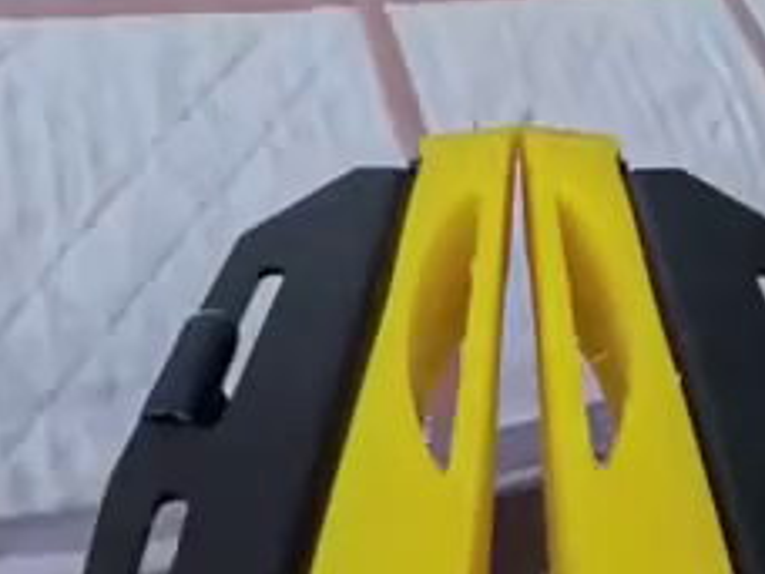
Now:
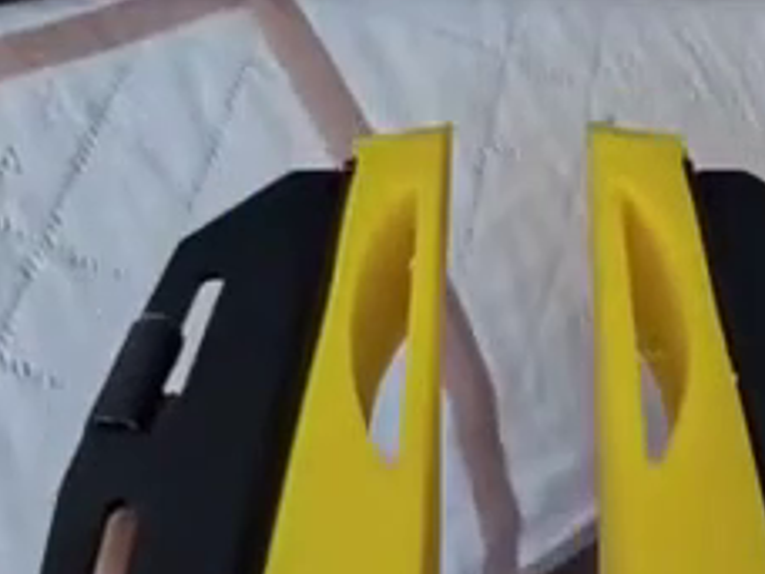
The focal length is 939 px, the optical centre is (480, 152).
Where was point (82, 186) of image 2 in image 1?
[228, 75]
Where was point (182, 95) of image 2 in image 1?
[304, 45]
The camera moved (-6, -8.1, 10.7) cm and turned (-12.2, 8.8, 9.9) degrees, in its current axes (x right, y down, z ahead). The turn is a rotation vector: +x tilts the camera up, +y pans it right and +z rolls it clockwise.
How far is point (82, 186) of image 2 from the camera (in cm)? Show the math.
Same point in image 1: (228, 75)
Lens distortion: too large to triangulate
Estimated depth ≈ 19.0 cm
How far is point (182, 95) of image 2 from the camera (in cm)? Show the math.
Same point in image 1: (304, 45)
Lens distortion: too large to triangulate
Estimated depth ≈ 20.6 cm
